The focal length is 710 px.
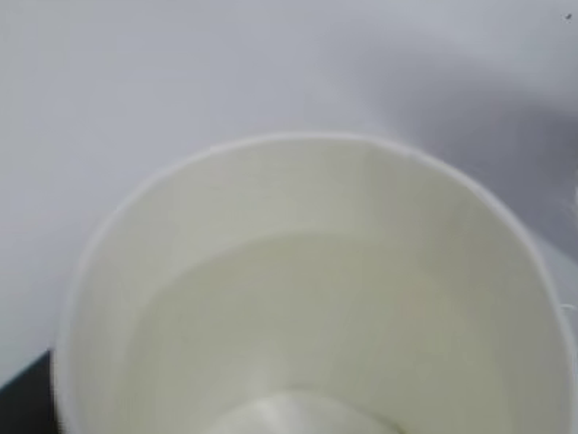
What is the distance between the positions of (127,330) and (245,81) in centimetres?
19.9

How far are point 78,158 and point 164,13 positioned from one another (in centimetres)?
10.7

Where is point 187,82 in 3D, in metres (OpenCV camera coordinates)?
(-0.041, -0.054, 0.288)

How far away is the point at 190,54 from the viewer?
0.996ft

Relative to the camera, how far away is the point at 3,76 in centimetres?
27.6

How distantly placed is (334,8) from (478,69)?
7.9 cm

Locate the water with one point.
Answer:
(318, 379)

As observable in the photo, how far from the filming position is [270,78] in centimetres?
29.8

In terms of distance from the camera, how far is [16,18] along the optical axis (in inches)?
12.06

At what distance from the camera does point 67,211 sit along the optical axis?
23.0 centimetres

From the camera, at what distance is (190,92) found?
28.3 centimetres

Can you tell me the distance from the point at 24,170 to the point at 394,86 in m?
0.15

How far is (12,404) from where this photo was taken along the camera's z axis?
91mm

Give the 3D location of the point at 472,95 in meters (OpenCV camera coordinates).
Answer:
(0.079, -0.052, 0.303)

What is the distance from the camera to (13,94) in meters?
0.27
